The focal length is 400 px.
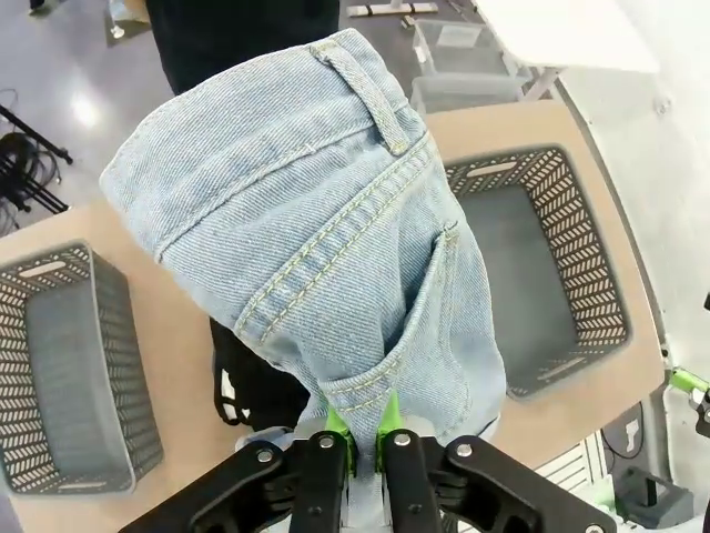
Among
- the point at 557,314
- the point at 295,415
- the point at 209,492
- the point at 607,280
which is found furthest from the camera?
the point at 557,314

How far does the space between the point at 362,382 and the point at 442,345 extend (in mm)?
41

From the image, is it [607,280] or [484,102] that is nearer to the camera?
[607,280]

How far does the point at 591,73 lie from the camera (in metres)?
1.573

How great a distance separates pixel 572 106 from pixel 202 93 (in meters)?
2.214

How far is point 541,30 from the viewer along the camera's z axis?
2.459 feet

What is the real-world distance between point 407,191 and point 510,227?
538mm

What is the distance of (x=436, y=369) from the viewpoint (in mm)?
140

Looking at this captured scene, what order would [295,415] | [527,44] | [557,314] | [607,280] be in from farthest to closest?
1. [527,44]
2. [557,314]
3. [607,280]
4. [295,415]

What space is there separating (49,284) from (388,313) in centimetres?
58.7

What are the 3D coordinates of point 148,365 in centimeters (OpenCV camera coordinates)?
(-28.4, 13.6, 49.6)

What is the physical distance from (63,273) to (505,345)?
0.646 metres

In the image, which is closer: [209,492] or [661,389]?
[209,492]

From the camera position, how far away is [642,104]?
1.333 m

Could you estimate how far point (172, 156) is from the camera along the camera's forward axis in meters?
0.101

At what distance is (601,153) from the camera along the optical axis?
1.701 metres

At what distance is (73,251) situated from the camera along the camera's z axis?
0.413 meters

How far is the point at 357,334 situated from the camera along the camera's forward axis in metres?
0.114

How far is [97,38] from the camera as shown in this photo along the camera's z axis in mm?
1611

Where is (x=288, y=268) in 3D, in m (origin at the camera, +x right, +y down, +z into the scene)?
(-0.017, 0.000, 0.105)

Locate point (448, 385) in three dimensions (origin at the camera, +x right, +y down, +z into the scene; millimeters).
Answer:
(37, 45, 147)

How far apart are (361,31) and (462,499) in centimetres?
207.7

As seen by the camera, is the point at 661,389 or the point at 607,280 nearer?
the point at 607,280
